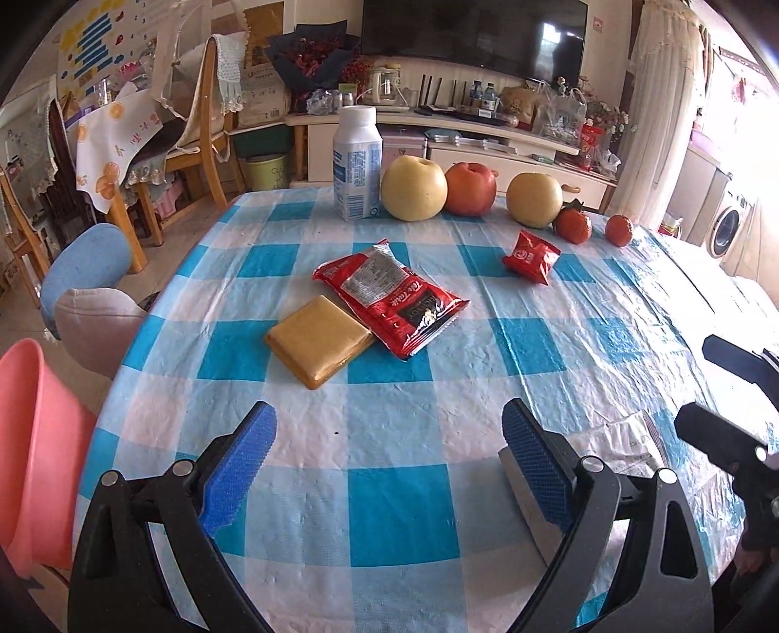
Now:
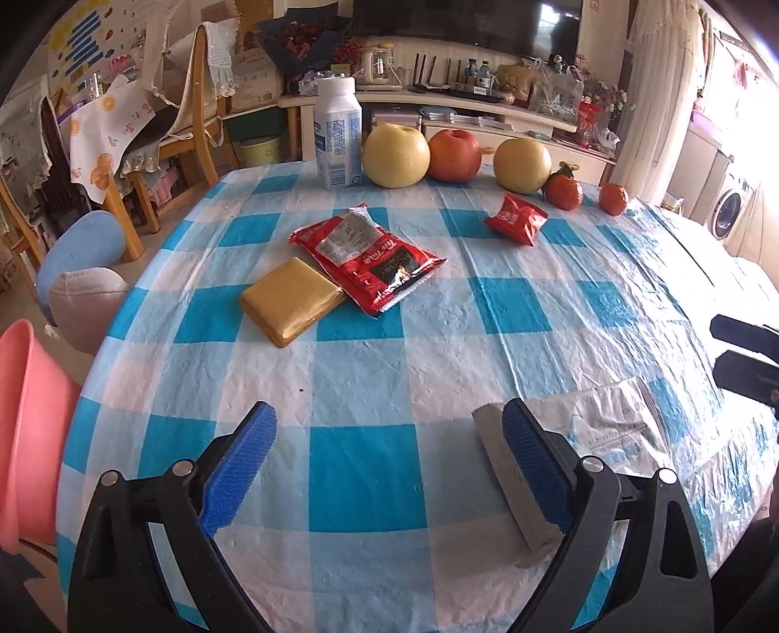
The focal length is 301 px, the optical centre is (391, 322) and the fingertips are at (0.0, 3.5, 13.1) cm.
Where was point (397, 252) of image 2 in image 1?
[423, 294]
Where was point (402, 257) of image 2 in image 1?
[428, 299]
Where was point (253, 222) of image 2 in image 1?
[272, 252]
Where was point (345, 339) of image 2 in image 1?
[377, 382]
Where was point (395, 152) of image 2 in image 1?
[414, 186]
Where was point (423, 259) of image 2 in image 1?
[447, 300]
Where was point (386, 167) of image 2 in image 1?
[405, 201]
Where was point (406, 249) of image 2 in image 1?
[431, 291]
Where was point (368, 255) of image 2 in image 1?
[395, 297]
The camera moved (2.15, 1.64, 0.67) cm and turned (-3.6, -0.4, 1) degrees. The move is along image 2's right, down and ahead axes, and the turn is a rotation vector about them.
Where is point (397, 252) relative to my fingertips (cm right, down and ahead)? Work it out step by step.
Same point in image 1: (423, 294)
Lens distortion: small
Corrected for the turn = (423, 294) rotated by (3.6, 0.4, -1) degrees = (425, 274)
Disparity in x = 425 - 397 = 28 px
Pixels from centre = 425 - 391 = 34 px
Depth = (focal length × move right - pixels from centre × move ahead) / disparity = (301 × 2.15 - 34 × 0.67) / 28 = (647.15 - 22.78) / 28 = 624.37 / 28 = 22.3 cm
Right of the camera = (x - centre x) × depth / focal length = (397 - 391) × 22.3 / 301 = 0.4 cm
Down from the camera = (y - centre y) × depth / focal length = (252 - 322) × 22.3 / 301 = -5.2 cm
Offset = (right, down, depth) - fingertips = (0.4, -5.2, 22.3) - (0.0, 3.5, 13.1) = (0.4, -8.7, 9.2) cm
Between the fingers? no
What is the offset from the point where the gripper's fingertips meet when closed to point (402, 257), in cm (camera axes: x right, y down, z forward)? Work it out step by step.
Same point in image 1: (428, 299)
Lens distortion: small
Corrected for the turn = (428, 299) rotated by (3.6, 0.4, -1) degrees = (430, 279)
Disparity in x = 430 - 402 = 28 px
Pixels from centre = 430 - 391 = 39 px
Depth = (focal length × move right - pixels from centre × move ahead) / disparity = (301 × 2.15 - 39 × 0.67) / 28 = (647.15 - 26.13) / 28 = 621.02 / 28 = 22.2 cm
Right of the camera = (x - centre x) × depth / focal length = (402 - 391) × 22.2 / 301 = 0.8 cm
Down from the camera = (y - centre y) × depth / focal length = (257 - 322) × 22.2 / 301 = -4.8 cm
Offset = (right, down, depth) - fingertips = (0.8, -4.8, 22.2) - (0.0, 3.5, 13.1) = (0.8, -8.3, 9.1) cm
Between the fingers? no
